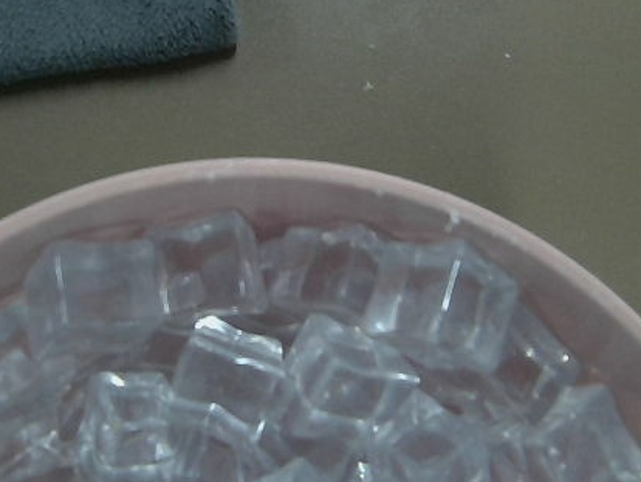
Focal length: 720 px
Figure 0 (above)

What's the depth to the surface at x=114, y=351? Close to 166 mm.
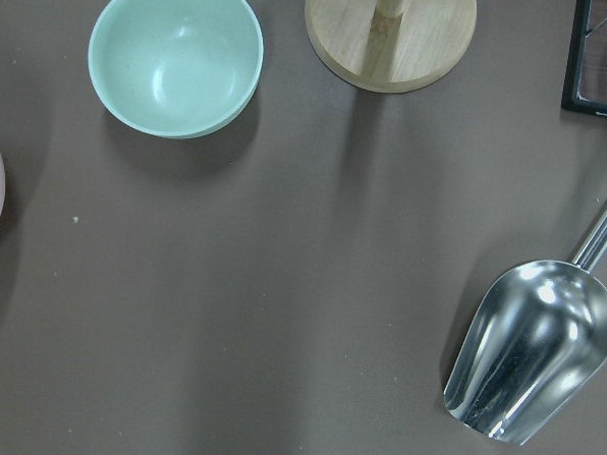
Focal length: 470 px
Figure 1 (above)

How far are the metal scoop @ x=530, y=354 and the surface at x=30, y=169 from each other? Straight line: 437 mm.
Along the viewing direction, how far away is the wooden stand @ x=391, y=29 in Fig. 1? Somewhere near 402 mm.
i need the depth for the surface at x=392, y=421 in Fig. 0 Somewhere near 175 mm.
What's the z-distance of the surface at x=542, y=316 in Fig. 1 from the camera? 354 mm or so.
